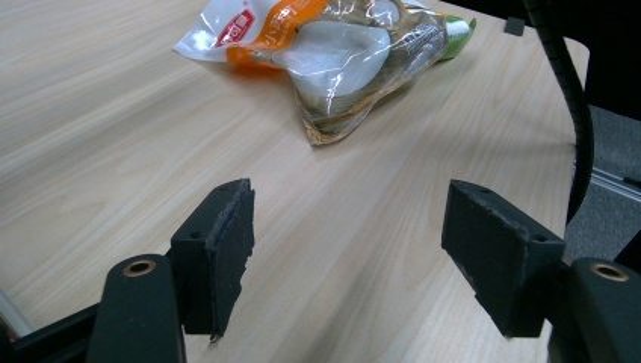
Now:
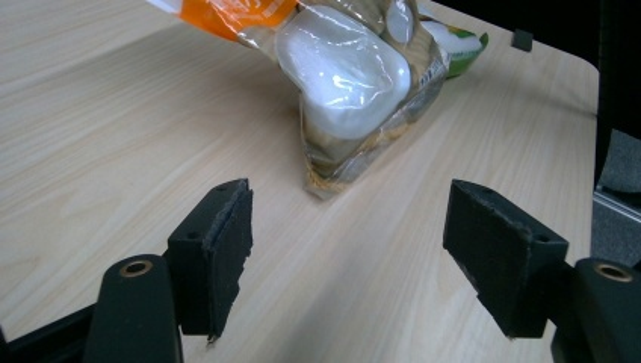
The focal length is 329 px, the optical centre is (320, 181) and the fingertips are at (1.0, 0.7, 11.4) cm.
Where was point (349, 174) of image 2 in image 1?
[347, 127]
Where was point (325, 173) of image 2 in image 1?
[324, 129]
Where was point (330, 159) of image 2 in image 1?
[324, 116]
